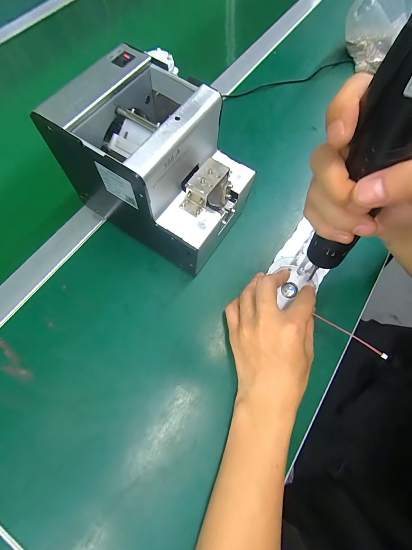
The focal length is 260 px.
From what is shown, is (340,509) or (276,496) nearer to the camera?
(276,496)

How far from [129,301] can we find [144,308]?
0.021m

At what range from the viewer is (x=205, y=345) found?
0.309 meters

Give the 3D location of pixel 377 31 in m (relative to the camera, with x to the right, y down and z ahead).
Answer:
(0.310, -0.441, 0.472)

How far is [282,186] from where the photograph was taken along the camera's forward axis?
399 mm

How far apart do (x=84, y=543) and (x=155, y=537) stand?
6.6 cm

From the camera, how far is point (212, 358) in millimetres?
303

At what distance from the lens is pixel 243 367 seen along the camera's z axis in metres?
0.263

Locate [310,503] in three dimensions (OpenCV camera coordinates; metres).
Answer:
(0.131, 0.286, 0.328)

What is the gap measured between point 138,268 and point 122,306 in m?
0.050

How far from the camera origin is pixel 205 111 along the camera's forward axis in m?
0.241

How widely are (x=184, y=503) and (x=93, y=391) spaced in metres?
0.142

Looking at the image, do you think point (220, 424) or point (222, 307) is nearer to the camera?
point (220, 424)

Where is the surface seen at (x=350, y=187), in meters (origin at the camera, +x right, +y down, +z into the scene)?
(0.091, -0.055, 0.165)

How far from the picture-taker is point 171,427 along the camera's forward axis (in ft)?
0.896

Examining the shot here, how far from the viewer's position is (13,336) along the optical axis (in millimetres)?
298

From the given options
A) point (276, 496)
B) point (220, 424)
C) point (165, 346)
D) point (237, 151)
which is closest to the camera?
point (276, 496)

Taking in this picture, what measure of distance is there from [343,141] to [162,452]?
0.999ft

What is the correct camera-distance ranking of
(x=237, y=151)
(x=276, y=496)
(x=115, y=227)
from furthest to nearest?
(x=237, y=151) > (x=115, y=227) > (x=276, y=496)

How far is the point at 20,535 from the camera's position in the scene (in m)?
0.239

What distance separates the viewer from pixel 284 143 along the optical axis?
1.426ft

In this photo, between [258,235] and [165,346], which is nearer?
[165,346]

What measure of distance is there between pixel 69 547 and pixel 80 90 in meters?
0.412
